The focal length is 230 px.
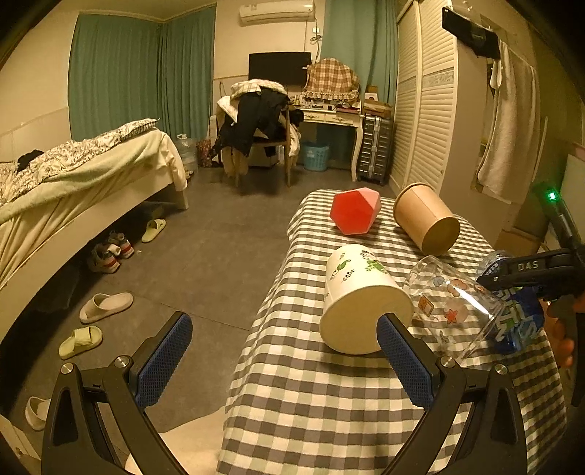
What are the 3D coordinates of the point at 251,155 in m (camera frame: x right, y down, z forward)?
(-0.359, -1.026, 2.262)

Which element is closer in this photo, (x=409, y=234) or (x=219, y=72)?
(x=409, y=234)

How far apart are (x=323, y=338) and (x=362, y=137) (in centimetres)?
224.2

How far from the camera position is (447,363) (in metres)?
0.061

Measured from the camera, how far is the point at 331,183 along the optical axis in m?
2.081

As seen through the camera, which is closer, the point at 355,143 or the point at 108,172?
the point at 108,172

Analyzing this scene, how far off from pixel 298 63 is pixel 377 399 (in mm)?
2832

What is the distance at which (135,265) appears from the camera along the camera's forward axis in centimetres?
100.1

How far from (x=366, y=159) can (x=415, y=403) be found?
2.334 meters

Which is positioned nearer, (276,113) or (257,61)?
(276,113)

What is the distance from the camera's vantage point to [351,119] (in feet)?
6.047

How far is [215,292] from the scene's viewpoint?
903 mm

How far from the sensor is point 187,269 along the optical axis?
1.012 metres

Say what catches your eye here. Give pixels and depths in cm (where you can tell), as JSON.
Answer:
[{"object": "pink faceted cup", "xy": [354, 210], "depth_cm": 29.8}, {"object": "white leaf-print cup", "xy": [358, 292], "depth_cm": 13.6}, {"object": "checked table", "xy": [329, 402], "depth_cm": 13.1}, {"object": "bed", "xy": [73, 182]}, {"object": "brown paper cup", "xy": [426, 219], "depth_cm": 25.7}]

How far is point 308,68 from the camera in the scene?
1878 millimetres

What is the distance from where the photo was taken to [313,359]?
0.162 meters

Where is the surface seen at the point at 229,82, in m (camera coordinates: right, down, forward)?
(-0.694, -2.142, 2.219)

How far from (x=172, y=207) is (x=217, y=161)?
1165 millimetres
